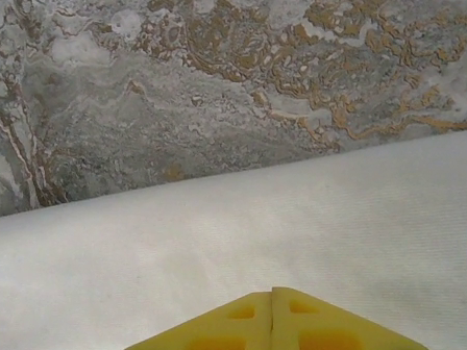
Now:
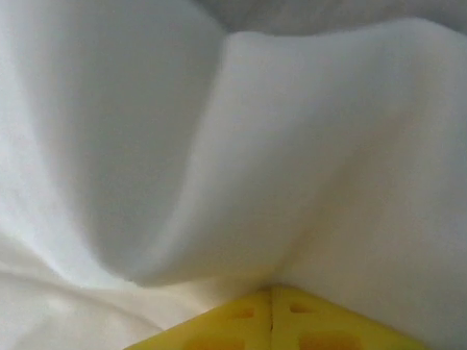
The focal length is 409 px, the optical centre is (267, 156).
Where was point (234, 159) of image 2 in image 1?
out of view
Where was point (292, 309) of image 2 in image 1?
on the gripper
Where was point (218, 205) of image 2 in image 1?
out of view
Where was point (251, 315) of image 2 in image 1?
on the gripper
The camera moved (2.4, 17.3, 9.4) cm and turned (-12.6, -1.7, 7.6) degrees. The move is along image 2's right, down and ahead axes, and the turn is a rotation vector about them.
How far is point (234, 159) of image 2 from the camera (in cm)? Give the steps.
Match in image 1: out of view, so can't triangulate
Estimated depth ≈ 8.3 cm
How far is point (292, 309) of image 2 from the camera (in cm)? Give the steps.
Match in image 1: it moves with the camera, so can't triangulate
Estimated depth ≈ 8.0 cm
